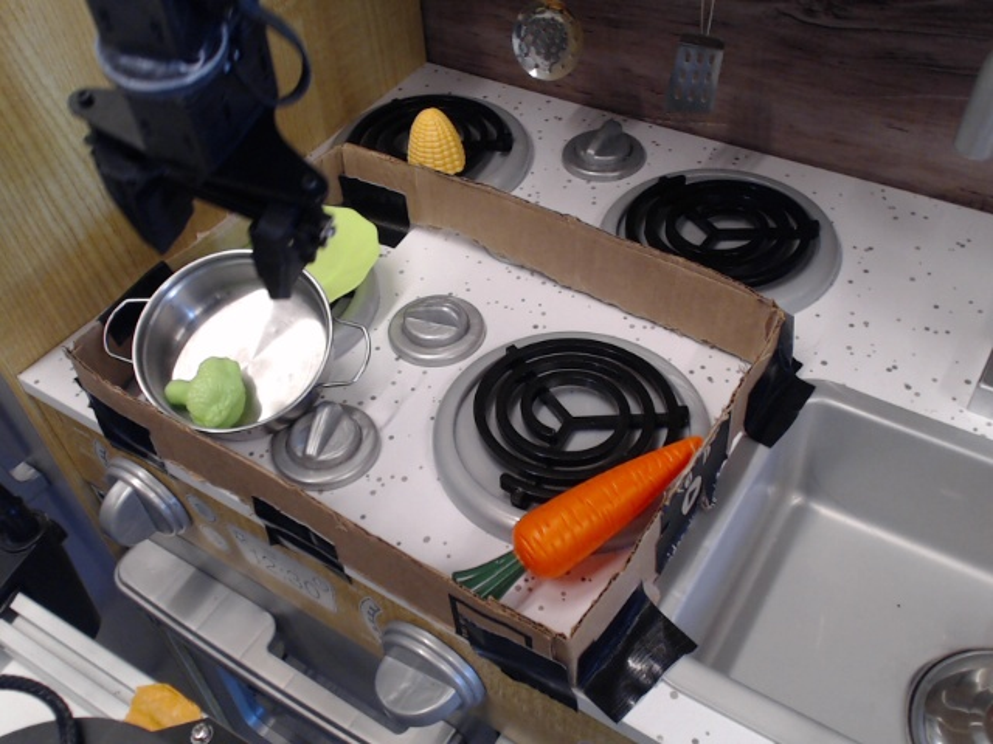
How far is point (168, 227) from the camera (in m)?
0.383
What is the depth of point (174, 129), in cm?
30.8
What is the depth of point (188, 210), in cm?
39.3
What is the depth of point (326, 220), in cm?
34.0
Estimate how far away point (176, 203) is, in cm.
38.2
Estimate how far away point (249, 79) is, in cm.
32.1
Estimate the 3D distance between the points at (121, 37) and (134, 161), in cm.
7.6
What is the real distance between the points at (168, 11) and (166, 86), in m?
0.024
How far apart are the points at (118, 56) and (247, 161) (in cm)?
5.5
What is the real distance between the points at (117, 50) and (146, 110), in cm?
2.5
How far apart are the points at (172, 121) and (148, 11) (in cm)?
4.4
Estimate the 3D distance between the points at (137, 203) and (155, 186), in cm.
1.2
